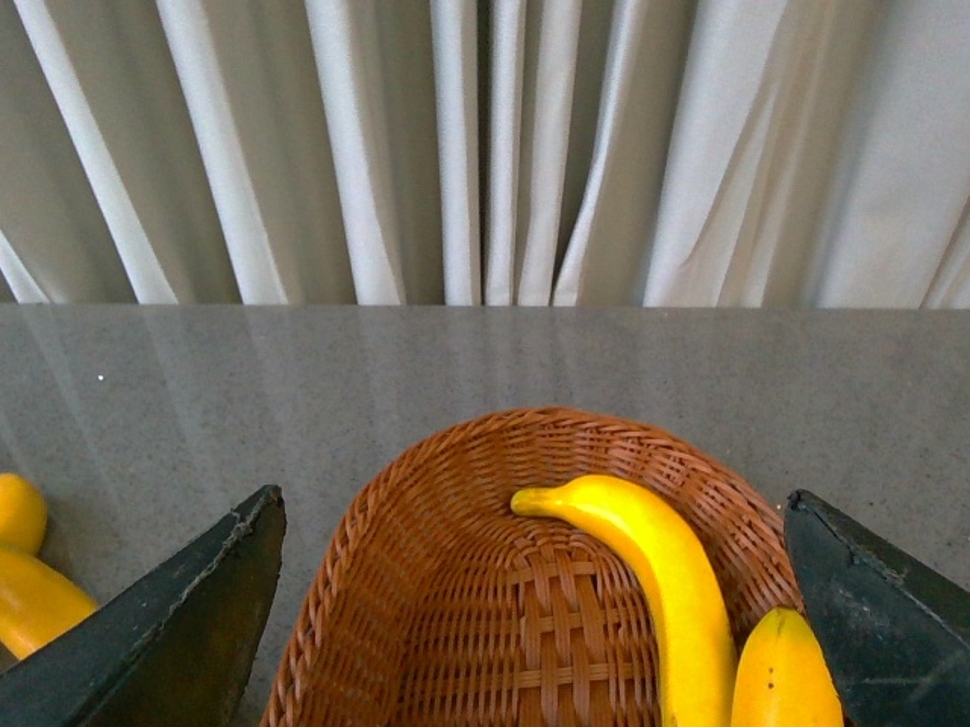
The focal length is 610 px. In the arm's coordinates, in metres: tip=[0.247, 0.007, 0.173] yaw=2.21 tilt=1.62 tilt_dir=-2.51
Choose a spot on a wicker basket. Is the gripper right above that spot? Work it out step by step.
Wicker basket: at (452, 612)
Where the gripper would land: below the picture
Gap right in the picture ≈ -0.033 m
Gap up in the picture ≈ 0.160 m
Picture right, in the arm's axes = (cos(yaw), sin(yaw)) = (cos(2.21), sin(2.21)) = (-0.597, 0.803)
Picture up, in the arm's axes = (-sin(yaw), cos(yaw)) = (-0.803, -0.597)
Move = gap right * picture right + gap up * picture up = -0.033 * (-0.597, 0.803) + 0.160 * (-0.803, -0.597) = (-0.109, -0.122) m
Target = tip + move = (0.247, 0.007) + (-0.109, -0.122) = (0.138, -0.115) m
Distance to move = sqrt((-0.109)^2 + (-0.122)^2) = 0.164 m
Lined up (within 0.02 m)? 0.164 >= 0.02, so no
